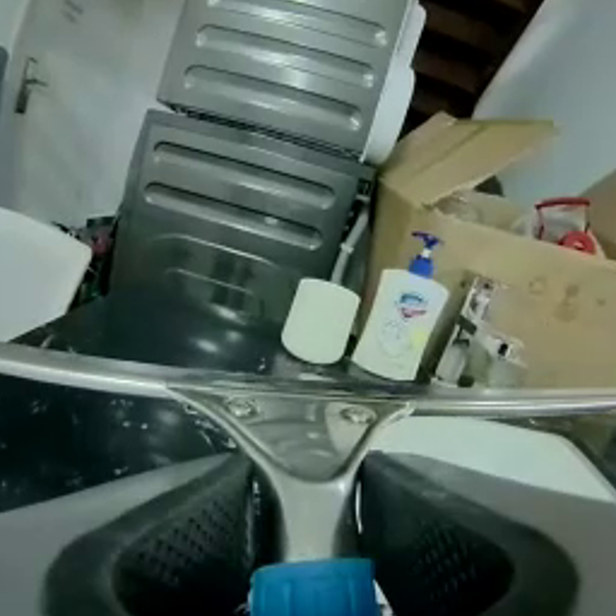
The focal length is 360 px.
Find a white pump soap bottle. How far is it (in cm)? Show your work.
Pixel: (407, 304)
Opposite edges: (376, 294), (436, 318)
Size in the image = sqrt((436 - 376)^2 + (318 - 294)^2) = 65 px
Physical size: about 8.9 cm
Distance = focal length * physical size / size in the image = 360 * 8.9 / 65 = 49.3 cm
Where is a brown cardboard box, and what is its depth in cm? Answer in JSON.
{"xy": [588, 321], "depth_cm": 52.2}
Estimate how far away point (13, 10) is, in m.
1.406
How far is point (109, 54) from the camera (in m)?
2.390
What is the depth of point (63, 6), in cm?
174.4
